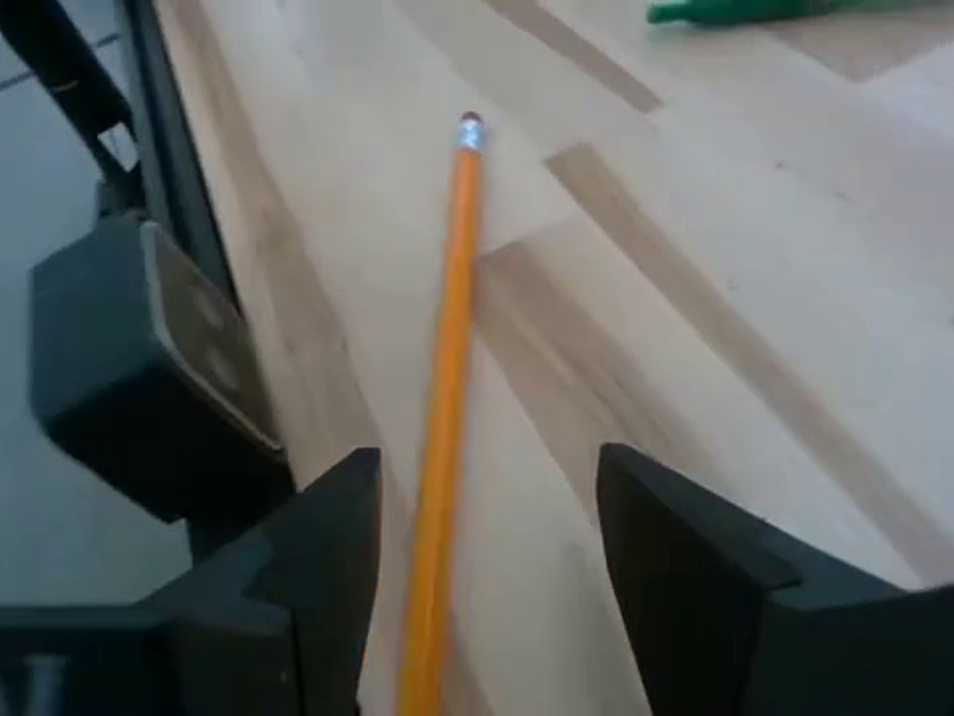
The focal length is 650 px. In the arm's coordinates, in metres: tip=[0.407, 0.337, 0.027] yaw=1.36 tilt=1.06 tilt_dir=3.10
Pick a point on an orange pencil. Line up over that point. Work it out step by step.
Orange pencil: at (436, 520)
Where the gripper would land: (518, 549)
Gap right in the image ≈ -0.017 m
Gap up in the image ≈ 0.008 m
Image right, in the arm's axes = (cos(yaw), sin(yaw)) = (cos(1.36), sin(1.36)) = (0.209, 0.978)
Image up, in the arm's axes = (-sin(yaw), cos(yaw)) = (-0.978, 0.209)
Move = gap right · image right + gap up · image up = -0.017 · (0.209, 0.978) + 0.008 · (-0.978, 0.209) = (-0.011, -0.015) m
Target = tip + move = (0.407, 0.337) + (-0.011, -0.015) = (0.396, 0.322) m
Length of the move = √((-0.011)² + (-0.015)²) = 0.019 m
Lined up to begin with (within 0.02 m)? 0.019 < 0.02, so yes
